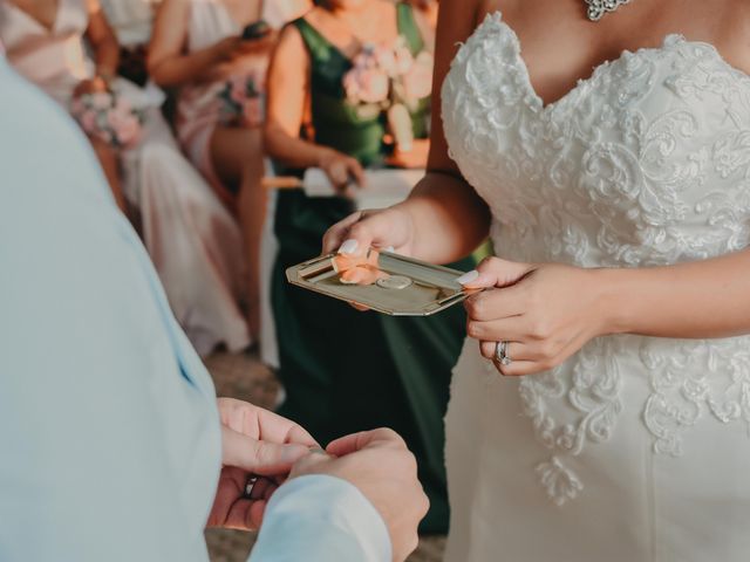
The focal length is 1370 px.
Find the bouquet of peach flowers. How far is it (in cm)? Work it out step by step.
Location: (389, 86)
Opposite edges: (382, 45), (402, 149)
Apparent size = sqrt((402 - 382)^2 + (149 - 45)^2) = 106 px
Physical size: about 24.0 cm
Distance from the camera = focal length * physical size / apparent size = 1370 * 24.0 / 106 = 310.2 cm
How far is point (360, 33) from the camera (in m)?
3.11
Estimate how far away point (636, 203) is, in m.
1.83
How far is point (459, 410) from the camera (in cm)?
214.6
